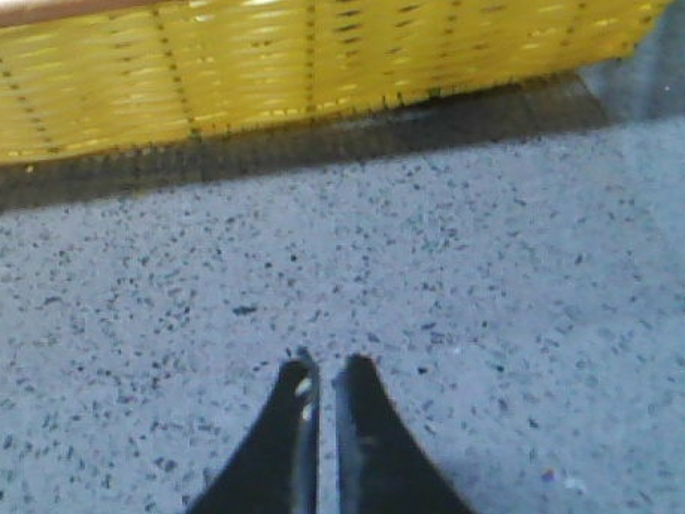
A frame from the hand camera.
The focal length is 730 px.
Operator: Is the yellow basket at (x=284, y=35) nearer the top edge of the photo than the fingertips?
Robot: Yes.
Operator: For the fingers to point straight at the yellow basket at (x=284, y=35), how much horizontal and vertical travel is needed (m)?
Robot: 0.01 m left and 0.04 m up in the gripper's frame.
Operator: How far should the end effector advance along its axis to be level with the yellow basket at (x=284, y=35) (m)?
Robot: That'd be 0.12 m.
